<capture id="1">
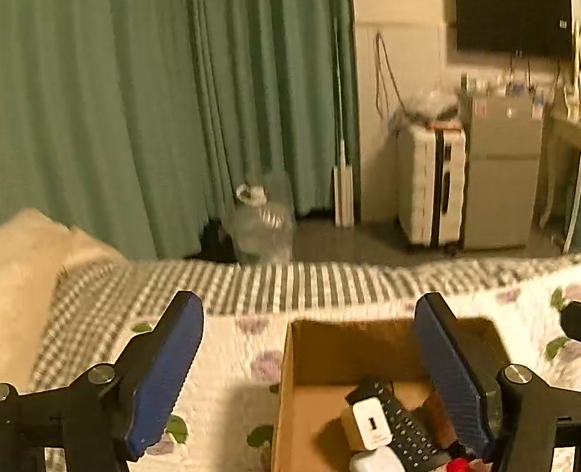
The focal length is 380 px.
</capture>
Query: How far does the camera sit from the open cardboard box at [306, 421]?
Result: 39 centimeters
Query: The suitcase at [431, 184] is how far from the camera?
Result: 172 centimeters
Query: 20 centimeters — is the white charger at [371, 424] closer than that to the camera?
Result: nope
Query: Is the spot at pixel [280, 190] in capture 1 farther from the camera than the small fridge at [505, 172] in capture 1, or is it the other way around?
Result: the spot at pixel [280, 190] in capture 1
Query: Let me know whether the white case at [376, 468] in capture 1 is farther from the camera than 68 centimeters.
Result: nope
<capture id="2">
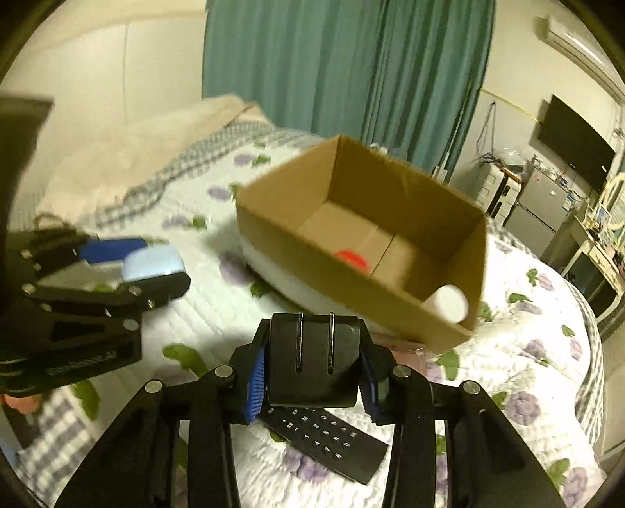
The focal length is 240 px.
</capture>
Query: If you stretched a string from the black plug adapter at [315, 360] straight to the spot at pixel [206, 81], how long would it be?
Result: 112 centimeters
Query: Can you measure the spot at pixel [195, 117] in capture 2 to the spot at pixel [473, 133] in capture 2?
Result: 194 centimeters
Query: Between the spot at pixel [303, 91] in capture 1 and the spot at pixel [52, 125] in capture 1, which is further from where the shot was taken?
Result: the spot at pixel [303, 91] in capture 1
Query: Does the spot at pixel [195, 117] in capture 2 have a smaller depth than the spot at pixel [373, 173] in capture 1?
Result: yep
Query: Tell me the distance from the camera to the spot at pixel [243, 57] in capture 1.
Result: 204 centimeters
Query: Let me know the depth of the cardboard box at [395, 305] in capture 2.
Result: 16 centimeters
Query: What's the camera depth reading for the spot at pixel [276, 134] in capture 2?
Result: 53 centimeters
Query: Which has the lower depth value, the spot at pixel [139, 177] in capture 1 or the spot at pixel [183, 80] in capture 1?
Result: the spot at pixel [139, 177] in capture 1
